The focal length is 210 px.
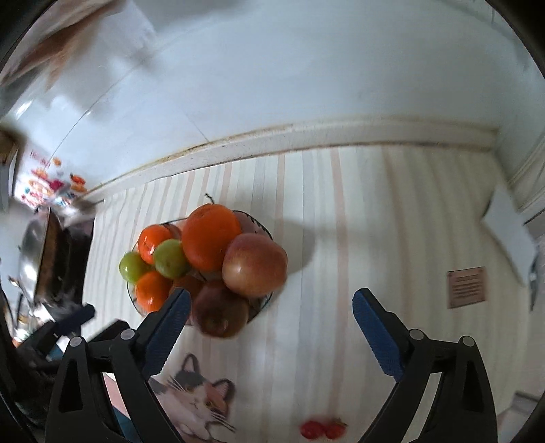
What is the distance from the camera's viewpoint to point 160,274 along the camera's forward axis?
0.906ft

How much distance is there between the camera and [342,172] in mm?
289

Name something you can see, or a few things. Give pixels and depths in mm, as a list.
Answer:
- paler apple (254, 263): 189 mm

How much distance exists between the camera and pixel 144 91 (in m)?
0.210

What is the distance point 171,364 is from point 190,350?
0.173 feet

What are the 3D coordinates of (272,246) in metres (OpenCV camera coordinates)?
(0.002, 0.014, 0.200)

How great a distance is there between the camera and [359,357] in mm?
204

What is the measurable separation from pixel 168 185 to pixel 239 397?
0.403m

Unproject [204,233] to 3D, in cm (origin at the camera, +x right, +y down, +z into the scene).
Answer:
(-7.3, 0.2, 22.7)

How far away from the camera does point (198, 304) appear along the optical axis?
201mm

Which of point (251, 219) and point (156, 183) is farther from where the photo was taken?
point (156, 183)

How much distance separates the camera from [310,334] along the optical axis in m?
0.232

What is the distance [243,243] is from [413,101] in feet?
0.991

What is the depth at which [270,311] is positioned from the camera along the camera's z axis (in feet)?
0.838

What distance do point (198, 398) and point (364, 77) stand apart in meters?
0.505

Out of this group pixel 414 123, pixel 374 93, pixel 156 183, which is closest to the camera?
pixel 374 93

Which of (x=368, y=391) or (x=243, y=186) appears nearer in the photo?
(x=368, y=391)

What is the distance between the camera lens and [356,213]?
0.263 metres
